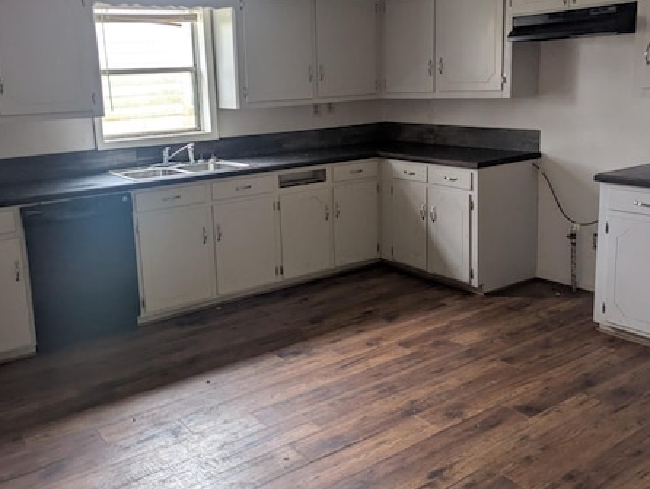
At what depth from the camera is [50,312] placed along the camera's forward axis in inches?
147

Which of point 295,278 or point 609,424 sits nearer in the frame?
point 609,424

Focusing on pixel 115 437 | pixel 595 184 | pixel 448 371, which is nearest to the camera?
pixel 115 437

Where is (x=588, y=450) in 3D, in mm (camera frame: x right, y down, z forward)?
(1067, 837, 2741)

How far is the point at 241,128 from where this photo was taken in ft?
16.2

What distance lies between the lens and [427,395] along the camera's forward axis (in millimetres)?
3211

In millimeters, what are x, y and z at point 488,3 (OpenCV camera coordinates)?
(1105, -1631, 4365)

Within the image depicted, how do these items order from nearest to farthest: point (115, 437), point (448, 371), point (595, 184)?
point (115, 437) → point (448, 371) → point (595, 184)

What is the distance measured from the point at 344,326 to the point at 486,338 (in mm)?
846

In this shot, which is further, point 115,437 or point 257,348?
point 257,348

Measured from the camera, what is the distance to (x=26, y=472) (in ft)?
8.65

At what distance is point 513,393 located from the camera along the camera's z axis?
3.21 m

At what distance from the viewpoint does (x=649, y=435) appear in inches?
112

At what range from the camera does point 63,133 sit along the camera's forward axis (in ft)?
13.5

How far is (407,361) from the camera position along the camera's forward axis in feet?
11.7

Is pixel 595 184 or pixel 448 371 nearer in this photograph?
pixel 448 371

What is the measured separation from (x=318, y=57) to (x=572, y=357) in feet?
9.27

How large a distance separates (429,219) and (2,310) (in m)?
2.88

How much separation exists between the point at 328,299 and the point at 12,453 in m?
2.33

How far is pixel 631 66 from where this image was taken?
3997 millimetres

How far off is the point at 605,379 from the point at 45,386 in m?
2.86

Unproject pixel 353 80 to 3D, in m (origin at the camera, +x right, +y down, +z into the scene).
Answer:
(0.23, -1.32, 5.17)

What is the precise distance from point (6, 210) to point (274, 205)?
5.83 feet
